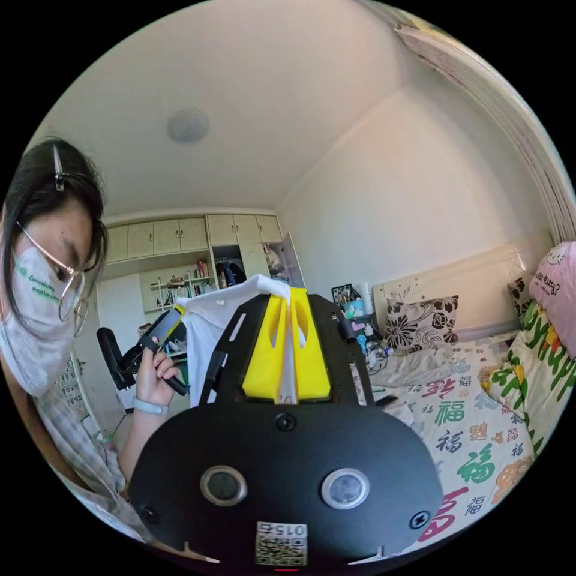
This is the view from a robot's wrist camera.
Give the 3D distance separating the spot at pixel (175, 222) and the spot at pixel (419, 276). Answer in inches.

about 106.5 in

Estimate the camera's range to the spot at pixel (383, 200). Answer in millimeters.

about 1289 mm

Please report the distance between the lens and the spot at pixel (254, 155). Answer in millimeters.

about 1409 mm

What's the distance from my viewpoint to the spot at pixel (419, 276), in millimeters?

about 1146 mm

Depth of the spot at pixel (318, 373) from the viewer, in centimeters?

about 6.4 cm

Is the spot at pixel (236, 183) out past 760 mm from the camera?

yep

